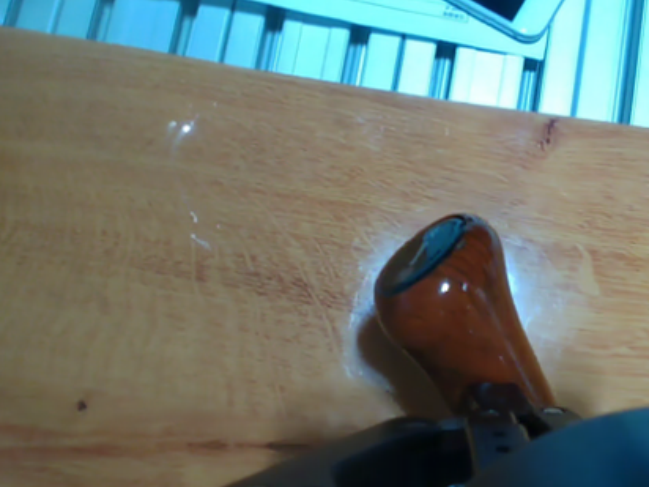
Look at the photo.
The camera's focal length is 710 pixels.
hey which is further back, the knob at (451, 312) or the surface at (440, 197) The surface at (440, 197).
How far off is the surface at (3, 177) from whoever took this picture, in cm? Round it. 37 centimetres.
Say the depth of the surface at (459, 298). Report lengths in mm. 203 millimetres.
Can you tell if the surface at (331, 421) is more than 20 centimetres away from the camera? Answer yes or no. Yes.
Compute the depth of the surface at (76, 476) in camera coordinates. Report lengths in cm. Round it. 34 centimetres.
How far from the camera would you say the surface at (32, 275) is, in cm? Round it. 36 centimetres.
